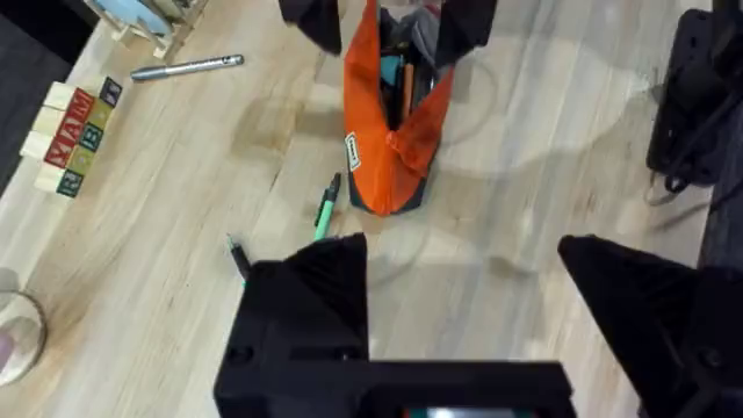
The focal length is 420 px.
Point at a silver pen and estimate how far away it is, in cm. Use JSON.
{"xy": [186, 70], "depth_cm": 52.6}
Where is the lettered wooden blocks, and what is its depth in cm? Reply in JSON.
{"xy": [79, 132], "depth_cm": 48.8}
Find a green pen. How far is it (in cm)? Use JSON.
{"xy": [327, 208], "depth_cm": 46.4}
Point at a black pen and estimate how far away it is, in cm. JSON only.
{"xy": [238, 256], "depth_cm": 46.4}
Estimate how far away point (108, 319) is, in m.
0.466
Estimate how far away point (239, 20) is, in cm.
54.3
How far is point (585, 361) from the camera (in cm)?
41.3
